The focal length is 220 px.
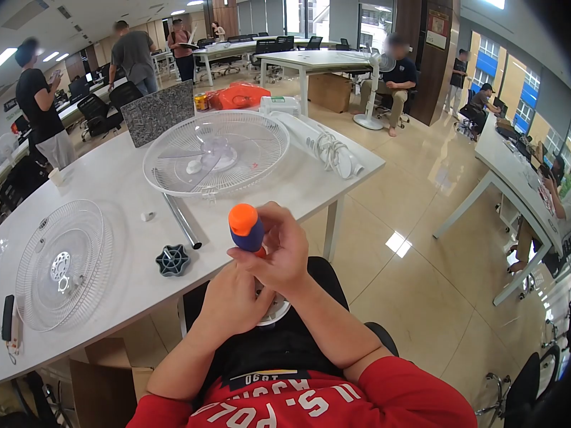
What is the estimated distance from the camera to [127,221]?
48.4 centimetres

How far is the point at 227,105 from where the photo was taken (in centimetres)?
88.7

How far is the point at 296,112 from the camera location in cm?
77.5

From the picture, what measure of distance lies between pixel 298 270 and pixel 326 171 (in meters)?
0.425

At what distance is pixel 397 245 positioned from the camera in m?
1.409

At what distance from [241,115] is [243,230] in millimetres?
705

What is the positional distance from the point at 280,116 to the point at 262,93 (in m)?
0.355

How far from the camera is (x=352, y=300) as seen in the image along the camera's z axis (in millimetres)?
1138

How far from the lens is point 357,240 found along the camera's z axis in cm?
138.3

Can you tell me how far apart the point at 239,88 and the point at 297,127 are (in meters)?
0.457

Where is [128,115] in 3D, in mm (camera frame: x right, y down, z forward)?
(-563, -370, 592)

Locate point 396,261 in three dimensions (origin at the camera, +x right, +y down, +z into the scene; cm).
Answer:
(75.8, 31.7, 133.1)

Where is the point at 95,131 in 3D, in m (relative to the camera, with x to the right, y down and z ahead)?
(-2.494, -1.135, 1.934)

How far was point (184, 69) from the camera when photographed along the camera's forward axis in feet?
13.158

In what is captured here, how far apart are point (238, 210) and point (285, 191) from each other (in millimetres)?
381

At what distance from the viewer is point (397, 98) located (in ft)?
7.324

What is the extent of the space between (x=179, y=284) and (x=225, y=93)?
2.891 feet

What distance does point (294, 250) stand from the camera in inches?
9.81
